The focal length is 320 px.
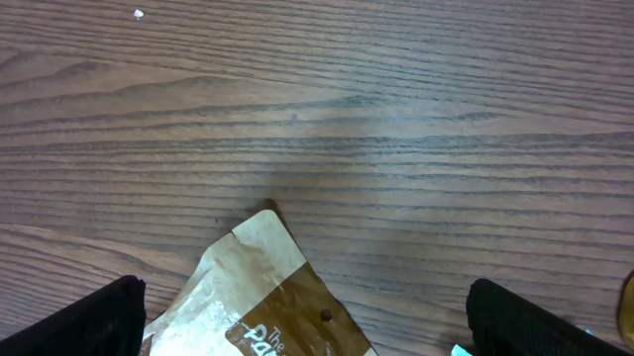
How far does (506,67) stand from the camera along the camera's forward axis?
0.613ft

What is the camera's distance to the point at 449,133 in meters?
0.192

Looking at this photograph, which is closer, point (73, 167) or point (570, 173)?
point (570, 173)

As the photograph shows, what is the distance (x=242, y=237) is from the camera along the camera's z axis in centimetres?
19.4

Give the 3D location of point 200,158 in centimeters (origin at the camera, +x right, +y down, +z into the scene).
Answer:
(-7.4, -1.2, 20.9)

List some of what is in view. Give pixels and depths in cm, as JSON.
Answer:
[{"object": "pouch", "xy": [267, 296], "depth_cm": 18.9}]

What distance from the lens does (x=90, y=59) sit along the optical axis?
0.697 feet

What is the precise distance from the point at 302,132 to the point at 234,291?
10.3 centimetres

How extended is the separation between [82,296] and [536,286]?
0.300 meters

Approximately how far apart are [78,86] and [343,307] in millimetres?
229

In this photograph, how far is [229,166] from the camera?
20.7 cm

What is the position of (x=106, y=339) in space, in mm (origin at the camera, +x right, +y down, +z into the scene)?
(-51, 40, 78)

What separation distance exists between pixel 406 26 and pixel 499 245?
0.144 meters

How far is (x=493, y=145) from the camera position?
19.0 cm

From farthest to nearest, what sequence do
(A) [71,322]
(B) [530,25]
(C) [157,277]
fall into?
(C) [157,277], (B) [530,25], (A) [71,322]

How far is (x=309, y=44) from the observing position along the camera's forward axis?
0.198 m

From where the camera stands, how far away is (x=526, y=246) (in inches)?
7.55

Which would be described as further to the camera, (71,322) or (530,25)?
(530,25)
